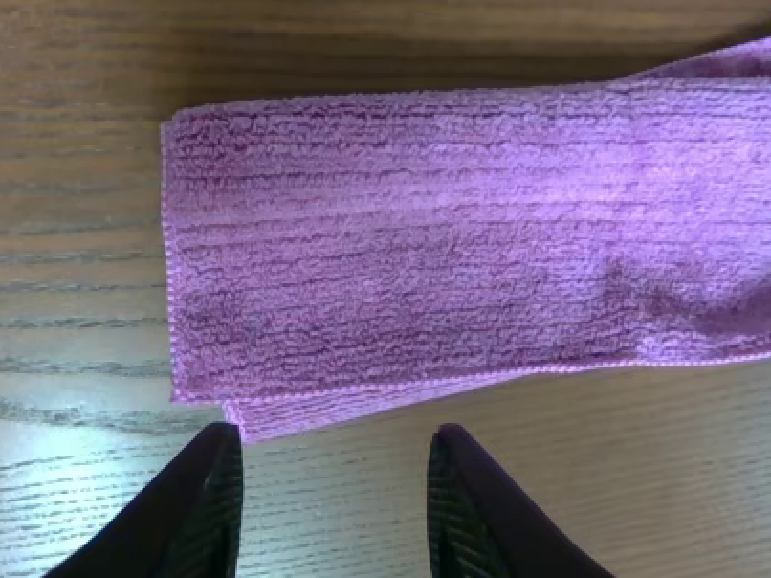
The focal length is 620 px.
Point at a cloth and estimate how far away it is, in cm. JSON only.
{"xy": [433, 244], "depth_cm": 20.2}
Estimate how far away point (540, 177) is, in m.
0.20
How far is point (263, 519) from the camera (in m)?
0.21
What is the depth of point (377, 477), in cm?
22.3
